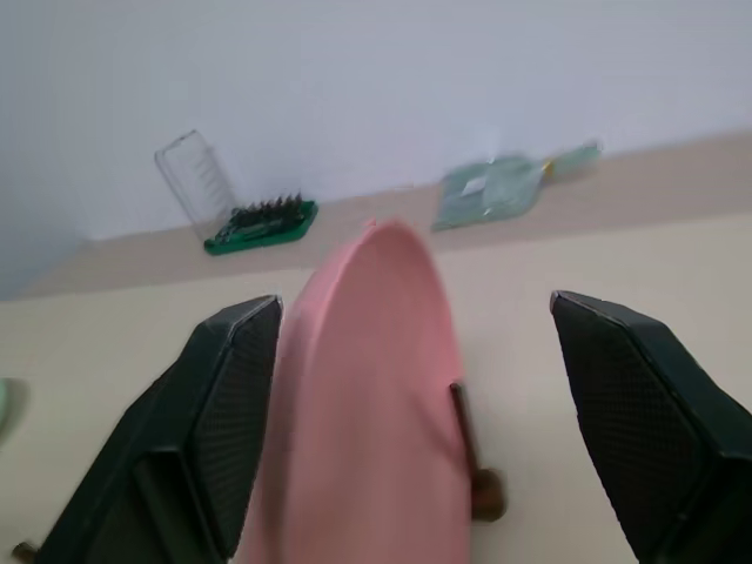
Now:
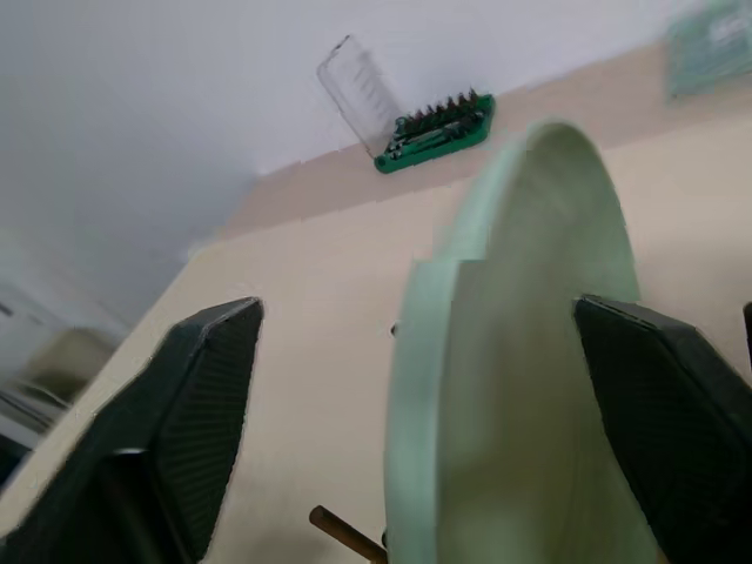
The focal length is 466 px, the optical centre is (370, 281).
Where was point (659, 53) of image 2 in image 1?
[436, 193]
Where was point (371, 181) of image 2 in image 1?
[198, 261]
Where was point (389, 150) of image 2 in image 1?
[219, 236]
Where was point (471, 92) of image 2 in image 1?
[298, 196]
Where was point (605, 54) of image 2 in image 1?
[403, 186]
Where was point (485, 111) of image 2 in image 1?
[306, 214]
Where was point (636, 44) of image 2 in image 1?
[424, 183]
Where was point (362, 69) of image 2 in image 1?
[203, 161]
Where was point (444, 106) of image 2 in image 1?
[273, 205]
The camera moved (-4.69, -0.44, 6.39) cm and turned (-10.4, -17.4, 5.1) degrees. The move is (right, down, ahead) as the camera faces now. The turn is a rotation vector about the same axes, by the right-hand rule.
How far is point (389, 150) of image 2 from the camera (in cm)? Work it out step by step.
In image 1: (219, 236)
Lens distortion: small
With the camera's turn undone = (219, 236) rotated by (10.4, 17.4, -5.1) degrees = (356, 160)
Shift in x = 356 - 389 = -33 px
Pixels from centre = 356 - 370 = -14 px
Depth = (focal length · move right - pixels from centre · move ahead) / shift = (466 · (-4.69) - (-14) · 6.39) / (-33) = (-2185.54 - (-89.46)) / (-33) = -2096.08 / (-33) = 63.5 cm
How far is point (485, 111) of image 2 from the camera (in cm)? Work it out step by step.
In image 1: (306, 214)
Lens distortion: small
With the camera's turn undone = (306, 214) rotated by (10.4, 17.4, -5.1) degrees = (439, 123)
Shift in x = 439 - 485 = -46 px
Pixels from centre = 439 - 370 = 69 px
Depth = (focal length · move right - pixels from centre · move ahead) / shift = (466 · (-4.69) - 69 · 6.39) / (-46) = (-2185.54 - 440.91) / (-46) = -2626.45 / (-46) = 57.1 cm
